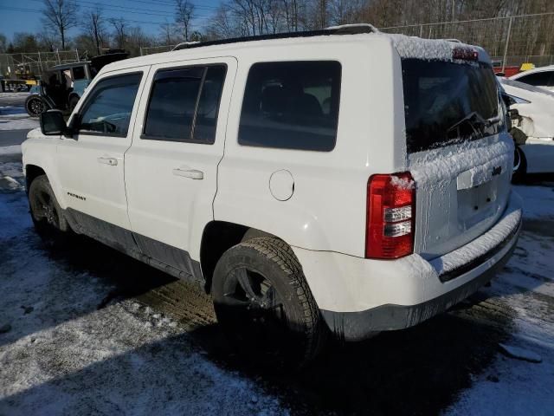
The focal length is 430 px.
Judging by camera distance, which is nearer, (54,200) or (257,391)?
(257,391)

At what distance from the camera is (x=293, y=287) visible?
235 cm

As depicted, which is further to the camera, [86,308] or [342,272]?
[86,308]

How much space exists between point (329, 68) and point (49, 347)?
2621mm

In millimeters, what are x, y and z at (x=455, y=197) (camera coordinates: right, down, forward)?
(951, -58, 2314)

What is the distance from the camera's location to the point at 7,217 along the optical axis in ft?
18.9

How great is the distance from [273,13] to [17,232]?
98.3 ft

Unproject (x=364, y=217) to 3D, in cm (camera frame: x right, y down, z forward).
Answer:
(41, 4, 204)

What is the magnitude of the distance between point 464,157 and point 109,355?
2545mm

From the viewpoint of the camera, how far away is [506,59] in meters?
16.0

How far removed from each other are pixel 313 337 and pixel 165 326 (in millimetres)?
1329

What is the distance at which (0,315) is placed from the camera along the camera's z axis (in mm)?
3441

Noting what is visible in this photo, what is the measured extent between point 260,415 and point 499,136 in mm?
2268

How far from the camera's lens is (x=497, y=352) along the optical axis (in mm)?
2881

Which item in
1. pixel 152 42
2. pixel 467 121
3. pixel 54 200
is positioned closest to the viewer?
pixel 467 121

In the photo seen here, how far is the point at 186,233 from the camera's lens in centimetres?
290

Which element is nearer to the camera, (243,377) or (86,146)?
(243,377)

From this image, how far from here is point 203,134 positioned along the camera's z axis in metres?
2.78

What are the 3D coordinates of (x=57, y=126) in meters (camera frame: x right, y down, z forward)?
(-1.96, -0.73, 3.89)

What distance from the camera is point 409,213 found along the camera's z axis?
2.09 meters

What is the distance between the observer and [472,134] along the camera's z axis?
8.25ft

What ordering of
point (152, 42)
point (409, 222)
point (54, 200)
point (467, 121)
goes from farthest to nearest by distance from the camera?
1. point (152, 42)
2. point (54, 200)
3. point (467, 121)
4. point (409, 222)

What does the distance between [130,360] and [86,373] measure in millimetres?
263
